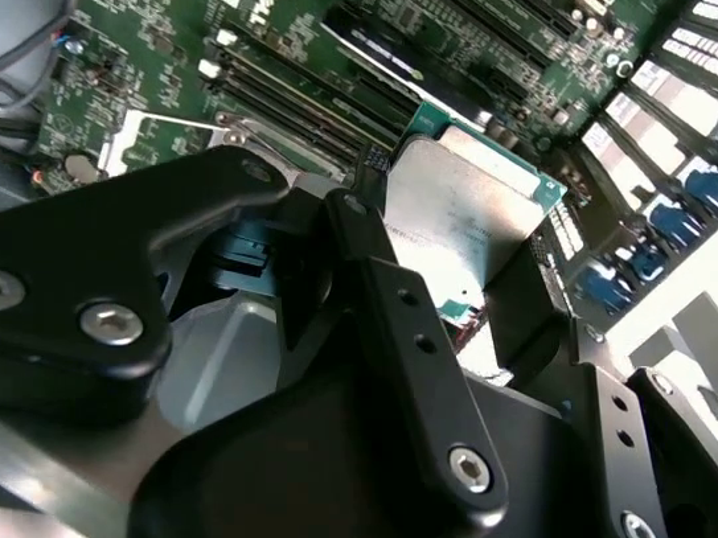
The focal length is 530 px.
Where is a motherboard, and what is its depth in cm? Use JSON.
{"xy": [324, 74], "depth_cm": 30.6}
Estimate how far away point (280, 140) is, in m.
0.33
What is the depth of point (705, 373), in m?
0.34
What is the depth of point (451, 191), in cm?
14.4
